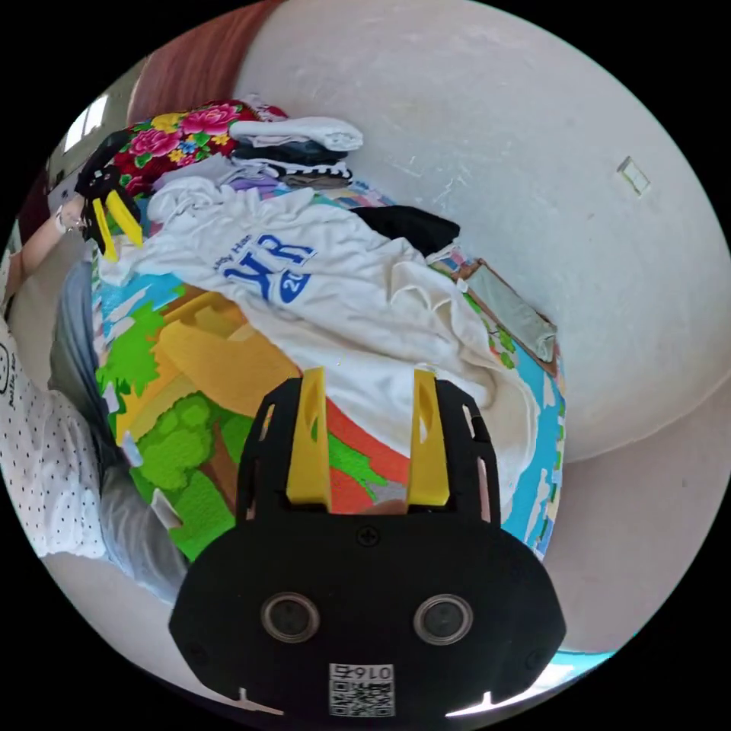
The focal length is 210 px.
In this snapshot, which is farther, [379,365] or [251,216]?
[251,216]

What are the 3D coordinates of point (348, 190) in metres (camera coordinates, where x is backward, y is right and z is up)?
(-0.662, -0.079, 0.695)

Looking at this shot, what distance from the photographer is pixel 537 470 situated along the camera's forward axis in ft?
1.049

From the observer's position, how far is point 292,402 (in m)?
0.089

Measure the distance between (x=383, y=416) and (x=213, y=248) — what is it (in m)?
0.426

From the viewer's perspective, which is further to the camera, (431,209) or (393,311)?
(431,209)

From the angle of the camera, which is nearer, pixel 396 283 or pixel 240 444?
pixel 240 444

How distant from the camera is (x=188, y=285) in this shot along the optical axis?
255mm

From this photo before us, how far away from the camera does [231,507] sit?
0.544ft

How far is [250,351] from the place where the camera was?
9.81 inches

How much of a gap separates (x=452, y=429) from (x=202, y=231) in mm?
549

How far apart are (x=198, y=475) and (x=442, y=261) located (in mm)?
720

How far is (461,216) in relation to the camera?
633 millimetres

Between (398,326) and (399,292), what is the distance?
0.274 feet

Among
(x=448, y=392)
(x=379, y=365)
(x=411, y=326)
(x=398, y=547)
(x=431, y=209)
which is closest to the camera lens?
(x=398, y=547)

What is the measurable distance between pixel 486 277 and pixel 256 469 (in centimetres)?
78.4

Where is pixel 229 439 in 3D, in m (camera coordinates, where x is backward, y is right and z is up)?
(-0.196, -0.149, -0.074)

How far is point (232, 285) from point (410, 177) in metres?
0.781

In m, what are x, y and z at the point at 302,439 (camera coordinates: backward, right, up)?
(-0.074, -0.024, -0.025)

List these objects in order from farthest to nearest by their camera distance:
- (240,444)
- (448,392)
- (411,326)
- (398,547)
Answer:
(411,326) → (240,444) → (448,392) → (398,547)

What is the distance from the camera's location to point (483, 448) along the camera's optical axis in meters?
0.072

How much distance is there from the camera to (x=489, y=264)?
2.290ft

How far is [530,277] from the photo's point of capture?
0.630 metres
